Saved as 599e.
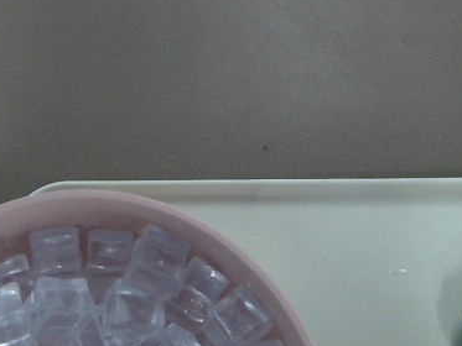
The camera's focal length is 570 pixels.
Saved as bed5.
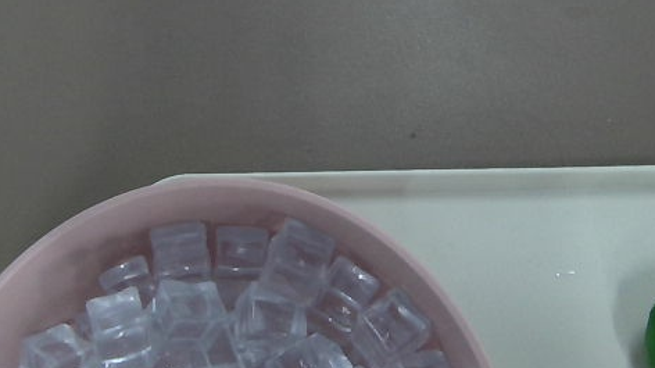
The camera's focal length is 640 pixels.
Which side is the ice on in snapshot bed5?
left

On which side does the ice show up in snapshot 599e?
left

